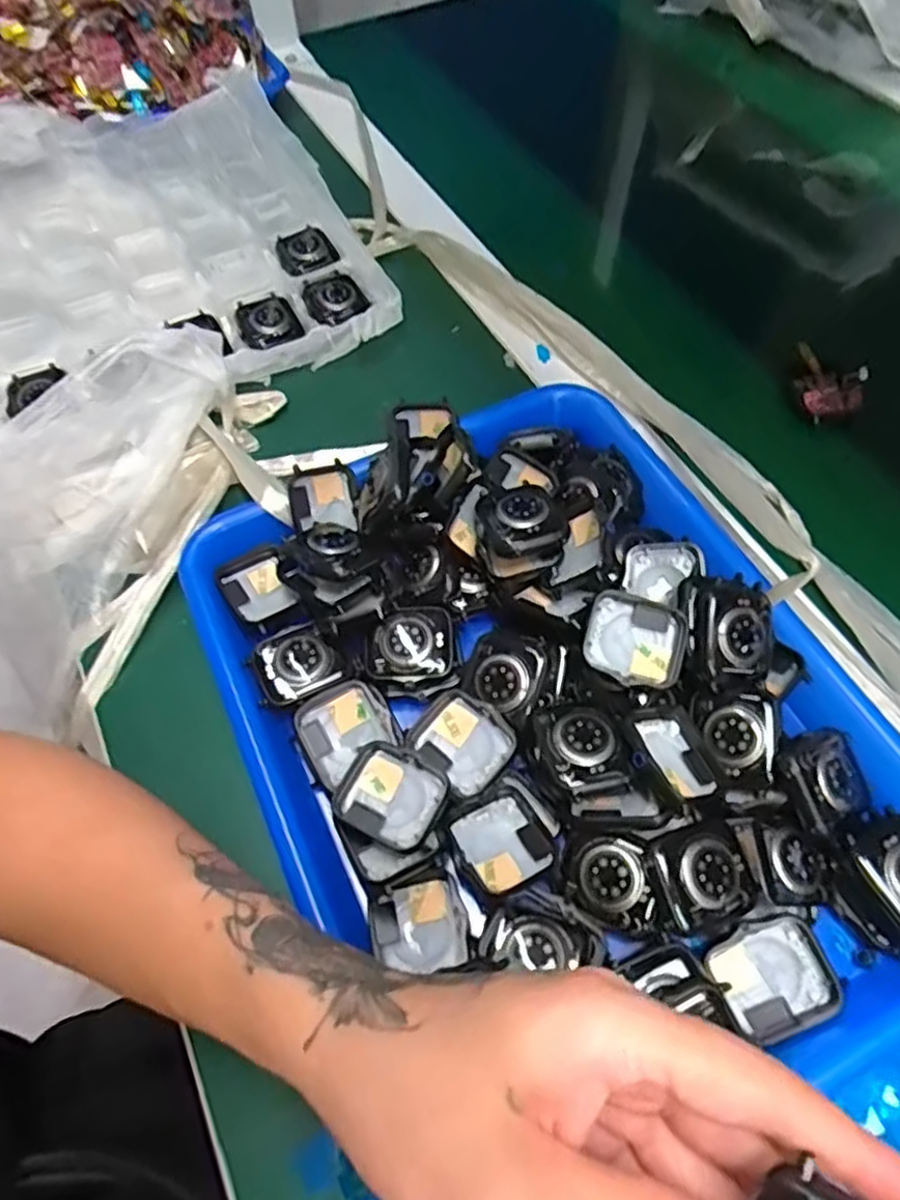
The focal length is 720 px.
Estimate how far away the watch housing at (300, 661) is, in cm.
33.4
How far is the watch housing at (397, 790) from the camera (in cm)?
30.0
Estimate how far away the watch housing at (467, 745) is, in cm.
31.4
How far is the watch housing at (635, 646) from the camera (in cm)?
31.4
